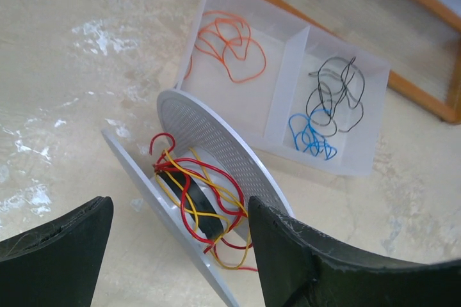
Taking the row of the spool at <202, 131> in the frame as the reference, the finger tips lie below it.
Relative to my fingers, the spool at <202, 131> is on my right.
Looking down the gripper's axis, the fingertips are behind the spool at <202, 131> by 3 inches.
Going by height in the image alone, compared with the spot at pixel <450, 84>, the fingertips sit lower.
